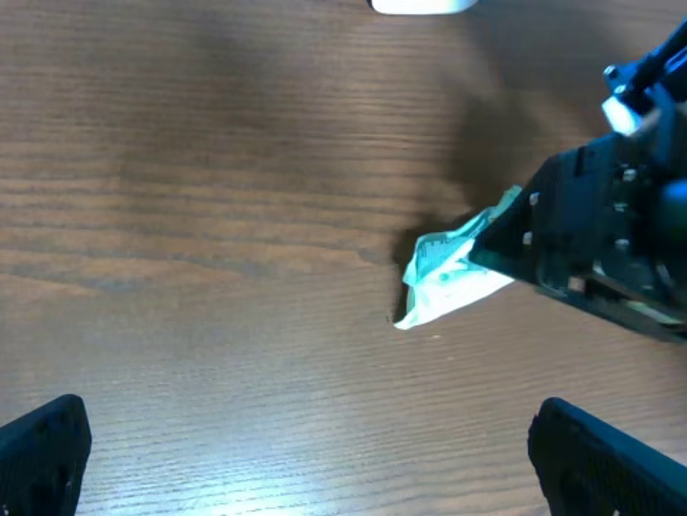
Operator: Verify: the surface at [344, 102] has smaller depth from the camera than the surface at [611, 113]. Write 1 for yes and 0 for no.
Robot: 0
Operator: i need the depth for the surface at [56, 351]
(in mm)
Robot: 255
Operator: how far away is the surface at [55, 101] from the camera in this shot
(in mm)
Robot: 270
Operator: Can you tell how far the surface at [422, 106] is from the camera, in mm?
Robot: 349
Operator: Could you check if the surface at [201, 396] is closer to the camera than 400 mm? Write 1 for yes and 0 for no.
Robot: 1
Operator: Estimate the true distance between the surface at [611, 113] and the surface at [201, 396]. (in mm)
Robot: 274
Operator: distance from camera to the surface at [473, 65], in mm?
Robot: 366
